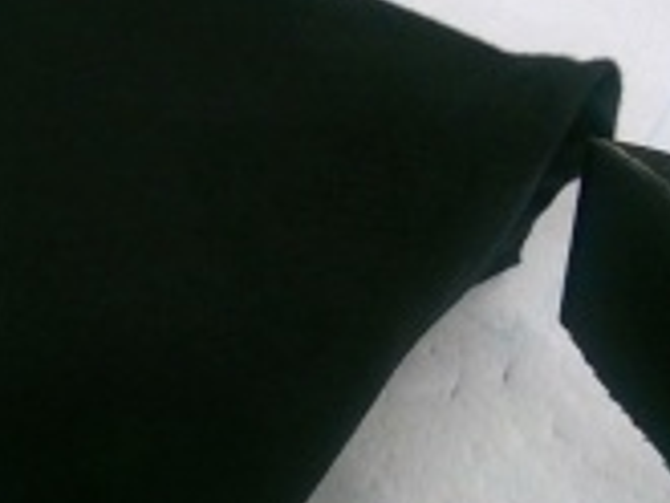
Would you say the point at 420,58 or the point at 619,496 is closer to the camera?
the point at 619,496

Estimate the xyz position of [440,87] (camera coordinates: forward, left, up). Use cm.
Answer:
(19.1, -2.1, 3.5)

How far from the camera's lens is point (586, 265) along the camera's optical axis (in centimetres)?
10.8

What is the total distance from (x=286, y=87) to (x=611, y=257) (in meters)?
0.107

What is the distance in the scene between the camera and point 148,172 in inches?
6.97

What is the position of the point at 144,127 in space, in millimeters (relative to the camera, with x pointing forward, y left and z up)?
(189, 42, 27)

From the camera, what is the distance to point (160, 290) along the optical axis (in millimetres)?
151

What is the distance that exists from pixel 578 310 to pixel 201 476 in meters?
0.053

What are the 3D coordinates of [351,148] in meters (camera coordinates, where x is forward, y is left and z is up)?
(0.185, -0.003, 0.022)

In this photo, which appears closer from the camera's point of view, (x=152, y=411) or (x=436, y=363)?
(x=152, y=411)

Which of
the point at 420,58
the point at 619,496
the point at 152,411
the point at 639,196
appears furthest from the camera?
the point at 420,58

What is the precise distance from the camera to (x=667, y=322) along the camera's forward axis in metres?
0.095

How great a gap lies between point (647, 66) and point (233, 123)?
102 mm

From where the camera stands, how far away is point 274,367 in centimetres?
14.0

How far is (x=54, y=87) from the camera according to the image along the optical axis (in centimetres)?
19.5

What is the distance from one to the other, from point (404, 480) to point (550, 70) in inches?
3.49

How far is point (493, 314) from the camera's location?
0.587ft

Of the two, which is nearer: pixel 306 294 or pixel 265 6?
pixel 306 294

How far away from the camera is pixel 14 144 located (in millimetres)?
183

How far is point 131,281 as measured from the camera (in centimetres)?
15.4

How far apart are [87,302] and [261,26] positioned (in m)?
0.088

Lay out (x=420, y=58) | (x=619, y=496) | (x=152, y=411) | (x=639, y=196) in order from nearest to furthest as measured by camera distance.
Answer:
(x=639, y=196) < (x=152, y=411) < (x=619, y=496) < (x=420, y=58)

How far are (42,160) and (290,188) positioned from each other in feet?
0.173
